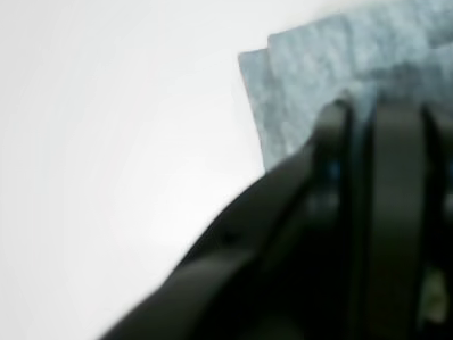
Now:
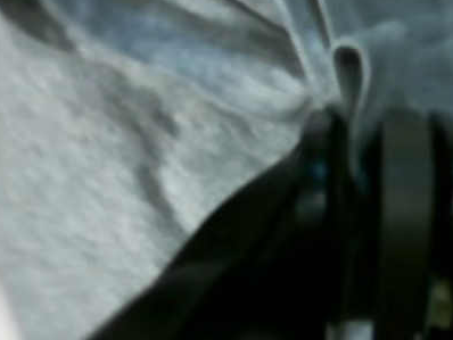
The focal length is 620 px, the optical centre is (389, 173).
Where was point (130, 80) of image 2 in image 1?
moved
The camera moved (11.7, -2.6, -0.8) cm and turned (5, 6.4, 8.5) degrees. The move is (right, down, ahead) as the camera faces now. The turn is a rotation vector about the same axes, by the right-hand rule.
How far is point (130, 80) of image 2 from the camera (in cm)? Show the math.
Match in image 1: it moved, so can't triangulate
Estimated depth ≈ 16.2 cm
